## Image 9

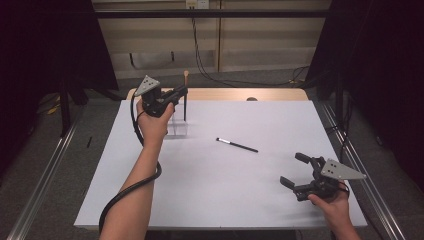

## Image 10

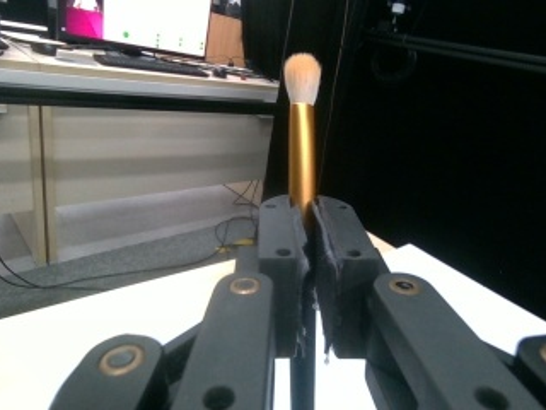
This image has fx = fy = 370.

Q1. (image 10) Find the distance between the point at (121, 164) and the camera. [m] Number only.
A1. 1.44

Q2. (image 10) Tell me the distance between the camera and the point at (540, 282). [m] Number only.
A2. 1.03

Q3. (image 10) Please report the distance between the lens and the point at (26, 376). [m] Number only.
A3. 0.30

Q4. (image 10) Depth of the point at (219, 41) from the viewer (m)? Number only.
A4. 2.01

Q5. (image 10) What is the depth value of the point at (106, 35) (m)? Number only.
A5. 1.45

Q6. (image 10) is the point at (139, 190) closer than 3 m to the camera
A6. Yes.

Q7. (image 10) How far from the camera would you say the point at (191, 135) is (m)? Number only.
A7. 1.61

